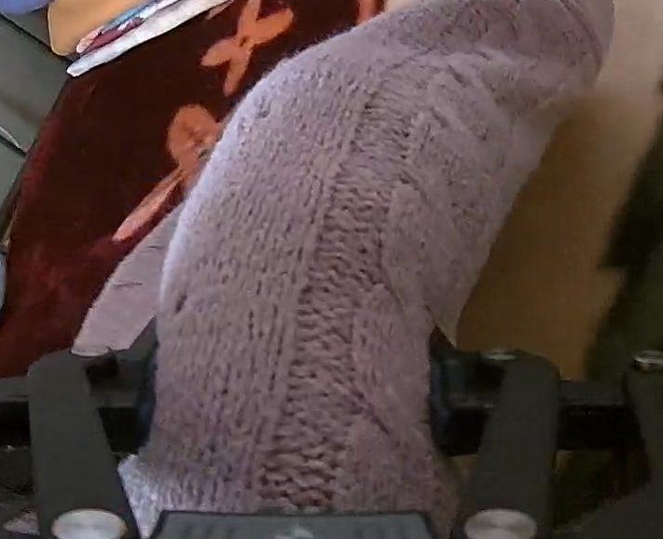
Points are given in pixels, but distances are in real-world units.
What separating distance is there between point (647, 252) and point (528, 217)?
5.2 centimetres

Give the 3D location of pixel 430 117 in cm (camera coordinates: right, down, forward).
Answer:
(1.9, -2.9, 13.2)

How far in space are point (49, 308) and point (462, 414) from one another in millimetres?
492

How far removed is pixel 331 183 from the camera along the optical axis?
0.122m

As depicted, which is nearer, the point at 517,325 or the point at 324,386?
the point at 324,386

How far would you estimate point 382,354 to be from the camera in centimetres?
11.1

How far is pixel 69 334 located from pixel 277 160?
42.2 centimetres

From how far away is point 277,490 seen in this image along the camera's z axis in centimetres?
10.1

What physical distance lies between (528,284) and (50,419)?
0.619ft

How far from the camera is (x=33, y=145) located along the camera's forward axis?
0.767 m

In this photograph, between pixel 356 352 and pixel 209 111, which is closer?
pixel 356 352

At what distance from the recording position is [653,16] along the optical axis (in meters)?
0.238

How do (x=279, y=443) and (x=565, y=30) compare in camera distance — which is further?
(x=565, y=30)

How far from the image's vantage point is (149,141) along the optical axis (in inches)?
22.71

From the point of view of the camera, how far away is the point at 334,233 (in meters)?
0.118

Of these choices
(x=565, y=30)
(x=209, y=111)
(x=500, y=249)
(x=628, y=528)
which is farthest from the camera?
(x=209, y=111)

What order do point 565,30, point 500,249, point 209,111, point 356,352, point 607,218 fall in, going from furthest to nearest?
point 209,111 → point 500,249 → point 607,218 → point 565,30 → point 356,352

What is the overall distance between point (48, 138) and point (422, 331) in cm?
66.0

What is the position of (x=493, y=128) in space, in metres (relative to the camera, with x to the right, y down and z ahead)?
(0.034, -0.029, 0.141)

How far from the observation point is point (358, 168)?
124 millimetres

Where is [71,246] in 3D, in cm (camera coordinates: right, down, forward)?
(-21.7, -1.5, 55.7)

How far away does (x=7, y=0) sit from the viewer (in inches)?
27.53

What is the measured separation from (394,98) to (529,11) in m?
0.055
